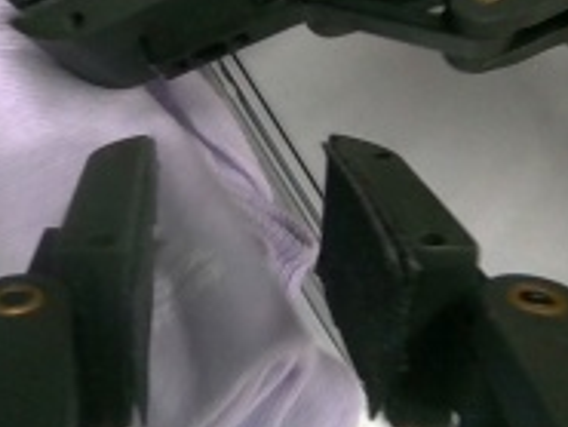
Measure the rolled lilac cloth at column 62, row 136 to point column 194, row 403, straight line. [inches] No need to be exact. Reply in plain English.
Straight-line distance, the rolled lilac cloth at column 62, row 136 to point column 194, row 403: 2 inches.

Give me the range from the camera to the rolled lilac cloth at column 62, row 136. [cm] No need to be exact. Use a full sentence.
The range from the camera to the rolled lilac cloth at column 62, row 136 is 10 centimetres.

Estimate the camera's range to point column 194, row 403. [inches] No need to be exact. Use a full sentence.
Looking through the camera, point column 194, row 403 is about 4 inches away.

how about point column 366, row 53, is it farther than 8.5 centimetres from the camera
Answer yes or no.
yes

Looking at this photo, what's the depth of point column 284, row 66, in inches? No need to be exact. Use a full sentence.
The camera sees point column 284, row 66 at a depth of 6 inches.

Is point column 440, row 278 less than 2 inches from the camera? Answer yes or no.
no

